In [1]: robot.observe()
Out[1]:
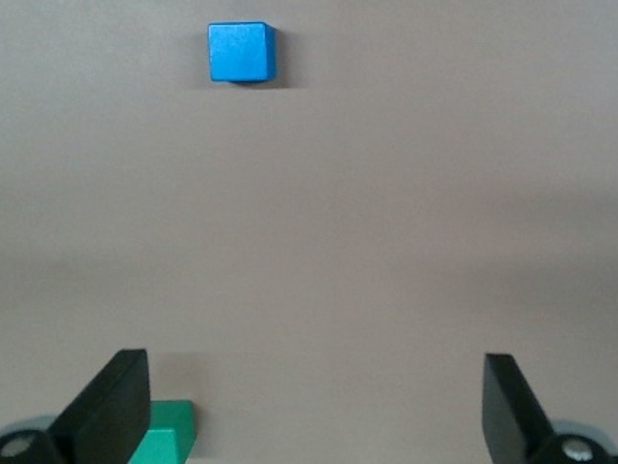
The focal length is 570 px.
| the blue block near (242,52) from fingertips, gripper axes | Left: 8.6 centimetres, then up: 11.3 centimetres, then forward: 33.6 centimetres |
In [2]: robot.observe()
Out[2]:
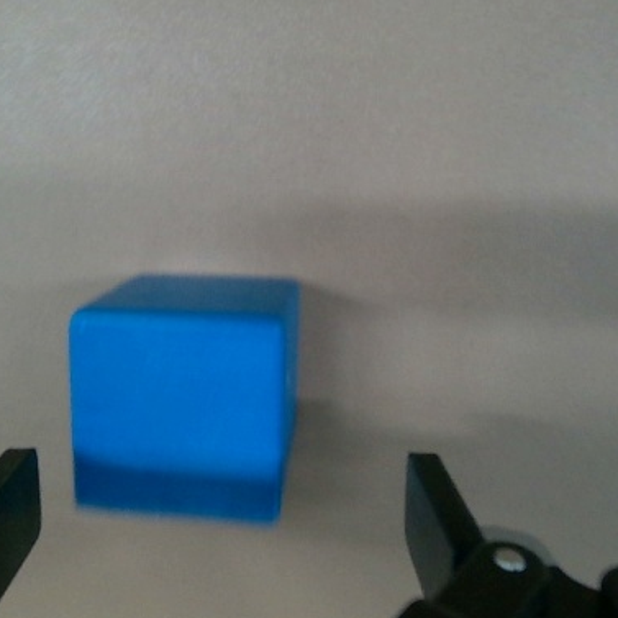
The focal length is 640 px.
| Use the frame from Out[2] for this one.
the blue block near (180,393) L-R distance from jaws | Left: 0.9 centimetres |
